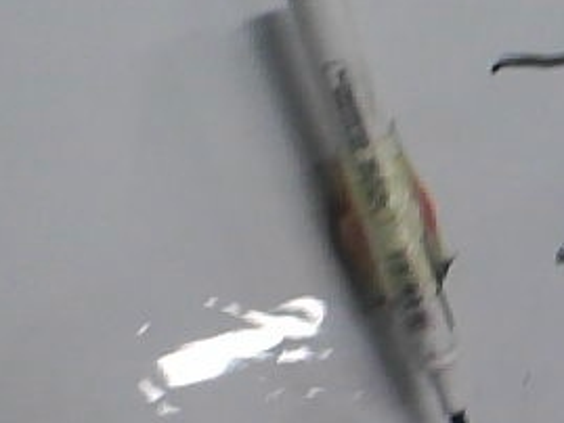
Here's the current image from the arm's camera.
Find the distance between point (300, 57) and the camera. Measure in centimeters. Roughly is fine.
~28 cm
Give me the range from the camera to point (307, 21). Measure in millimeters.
~263 mm
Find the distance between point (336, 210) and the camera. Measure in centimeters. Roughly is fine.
~28 cm
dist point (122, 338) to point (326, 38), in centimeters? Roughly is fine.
~9 cm
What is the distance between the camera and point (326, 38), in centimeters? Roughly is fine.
~26 cm
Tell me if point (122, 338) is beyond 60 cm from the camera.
no
